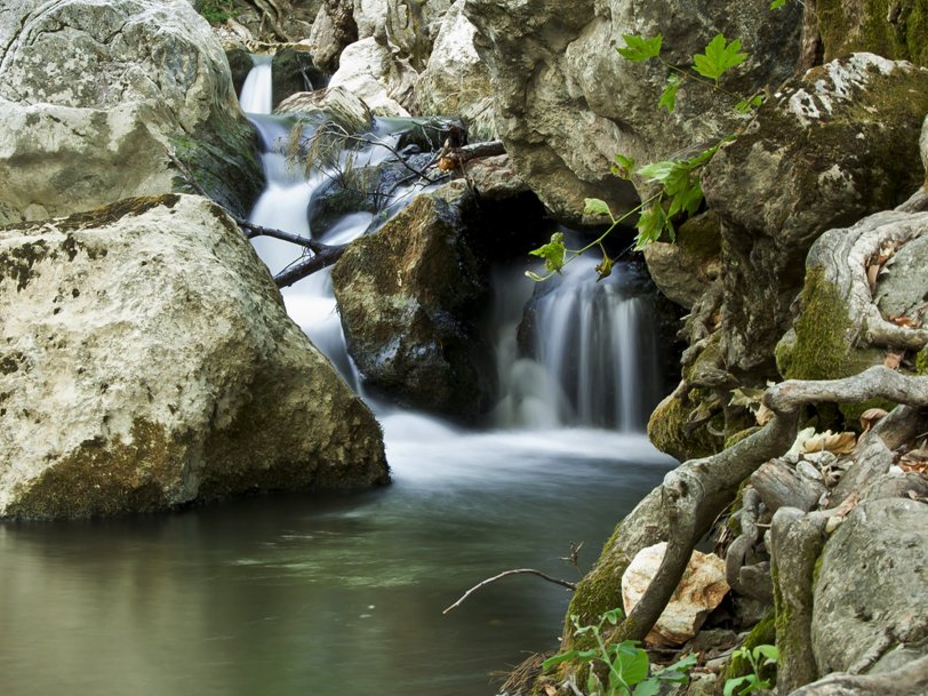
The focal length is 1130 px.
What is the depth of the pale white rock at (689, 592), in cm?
298.6
